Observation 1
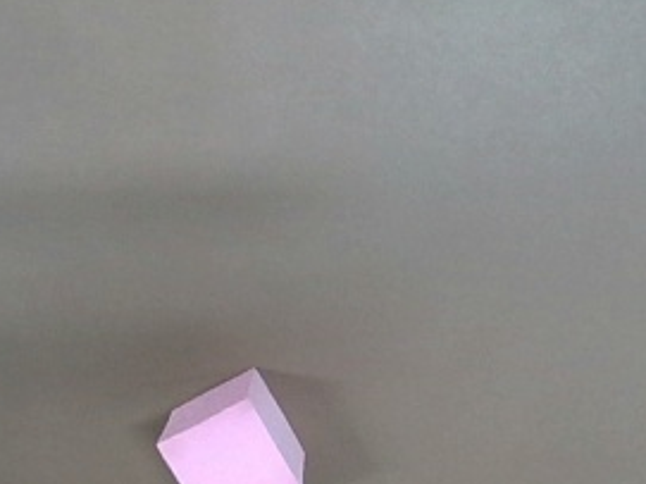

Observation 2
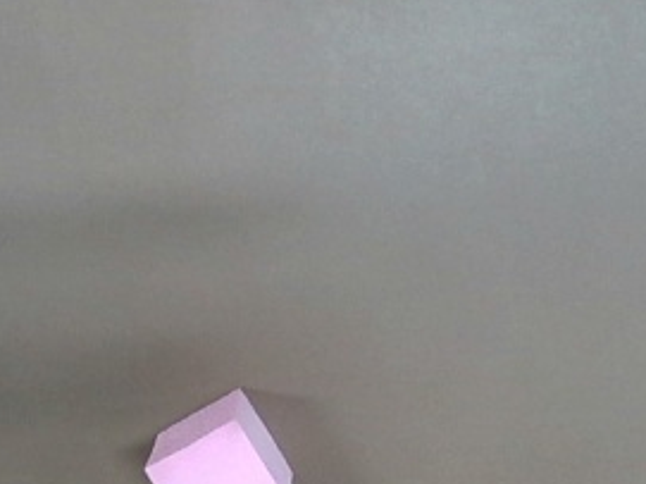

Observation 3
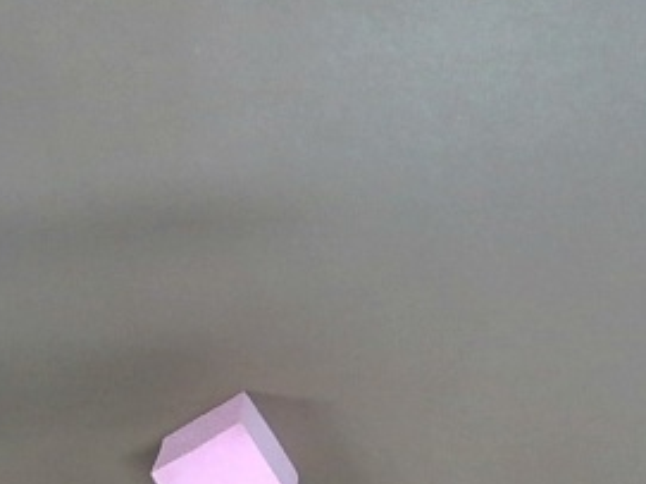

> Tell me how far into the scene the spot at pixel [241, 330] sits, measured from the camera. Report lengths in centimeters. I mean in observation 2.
56.4 centimetres
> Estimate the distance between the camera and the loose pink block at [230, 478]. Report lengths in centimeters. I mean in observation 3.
50.6 centimetres
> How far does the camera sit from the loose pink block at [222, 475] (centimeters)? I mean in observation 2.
50.4 centimetres
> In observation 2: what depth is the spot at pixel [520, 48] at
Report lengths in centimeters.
54.2 centimetres
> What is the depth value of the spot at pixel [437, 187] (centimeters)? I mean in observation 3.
55.4 centimetres
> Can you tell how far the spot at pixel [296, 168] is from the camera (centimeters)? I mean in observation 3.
55.3 centimetres
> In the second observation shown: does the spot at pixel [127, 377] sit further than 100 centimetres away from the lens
No
